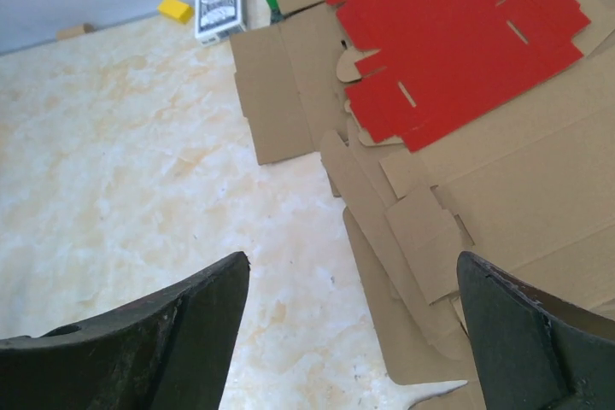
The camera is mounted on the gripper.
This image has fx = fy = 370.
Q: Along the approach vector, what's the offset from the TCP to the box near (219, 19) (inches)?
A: 15.6 in
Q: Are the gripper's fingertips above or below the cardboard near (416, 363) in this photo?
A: above
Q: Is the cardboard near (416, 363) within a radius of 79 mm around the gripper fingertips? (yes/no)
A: no
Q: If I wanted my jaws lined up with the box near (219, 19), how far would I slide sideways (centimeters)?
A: 17.4 cm to the left
